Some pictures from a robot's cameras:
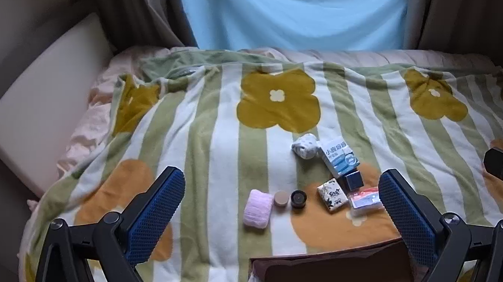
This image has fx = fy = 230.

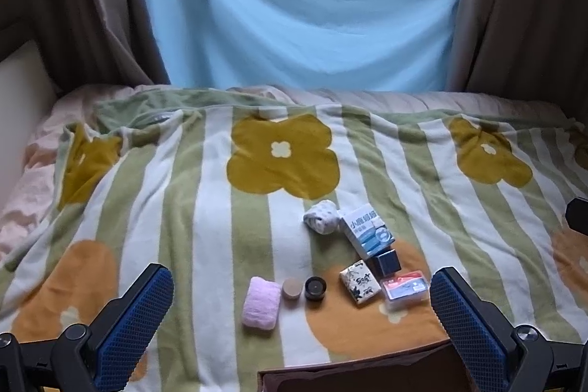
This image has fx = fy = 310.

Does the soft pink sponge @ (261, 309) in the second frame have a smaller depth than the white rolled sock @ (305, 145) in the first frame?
yes
